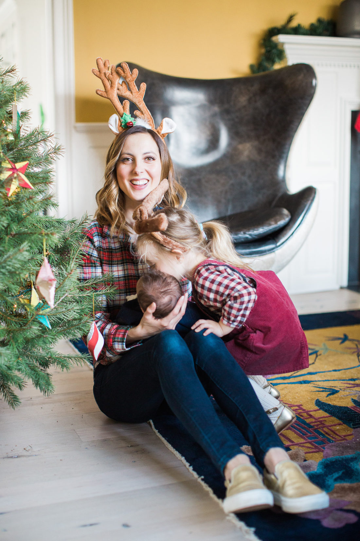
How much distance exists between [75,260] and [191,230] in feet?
1.10

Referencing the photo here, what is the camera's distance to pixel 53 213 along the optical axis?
2.93 meters

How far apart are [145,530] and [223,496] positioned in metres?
0.19

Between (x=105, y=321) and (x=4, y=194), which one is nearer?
(x=4, y=194)

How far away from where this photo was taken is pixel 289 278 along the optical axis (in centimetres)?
346

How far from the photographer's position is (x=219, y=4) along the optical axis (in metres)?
3.12

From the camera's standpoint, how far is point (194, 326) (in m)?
1.22

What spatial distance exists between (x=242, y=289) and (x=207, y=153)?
1.77 meters

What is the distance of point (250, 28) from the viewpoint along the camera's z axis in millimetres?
3201

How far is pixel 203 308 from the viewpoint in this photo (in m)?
1.31

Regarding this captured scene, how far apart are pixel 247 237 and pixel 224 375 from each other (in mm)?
1231

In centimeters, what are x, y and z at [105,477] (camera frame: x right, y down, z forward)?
(-19, 51, 118)

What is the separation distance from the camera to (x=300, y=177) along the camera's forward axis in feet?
11.1

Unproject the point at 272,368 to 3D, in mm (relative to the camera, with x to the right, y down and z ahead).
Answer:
(263, 278, 1349)

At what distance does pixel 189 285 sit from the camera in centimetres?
133

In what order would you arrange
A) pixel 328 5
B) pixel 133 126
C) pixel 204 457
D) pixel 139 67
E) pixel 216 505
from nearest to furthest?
pixel 216 505 → pixel 204 457 → pixel 133 126 → pixel 139 67 → pixel 328 5

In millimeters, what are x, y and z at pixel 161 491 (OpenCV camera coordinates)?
(-44, 514, 1111)

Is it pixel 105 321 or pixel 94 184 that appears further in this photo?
pixel 94 184

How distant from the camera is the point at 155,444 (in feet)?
4.42

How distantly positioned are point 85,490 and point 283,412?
0.57 metres

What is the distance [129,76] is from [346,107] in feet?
7.07

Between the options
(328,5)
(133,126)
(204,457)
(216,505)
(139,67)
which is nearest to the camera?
(216,505)
